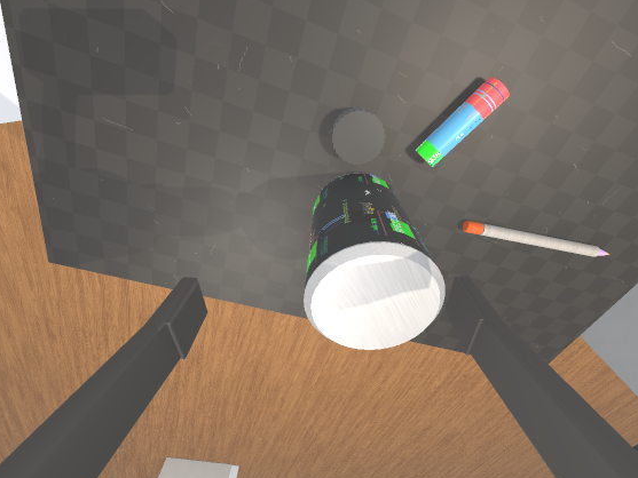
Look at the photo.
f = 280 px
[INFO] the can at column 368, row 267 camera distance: 0.13 m
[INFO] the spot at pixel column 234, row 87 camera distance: 0.19 m
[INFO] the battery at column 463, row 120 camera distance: 0.18 m
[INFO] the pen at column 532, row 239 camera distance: 0.23 m
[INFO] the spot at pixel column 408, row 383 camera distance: 1.47 m
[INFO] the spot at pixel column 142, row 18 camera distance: 0.17 m
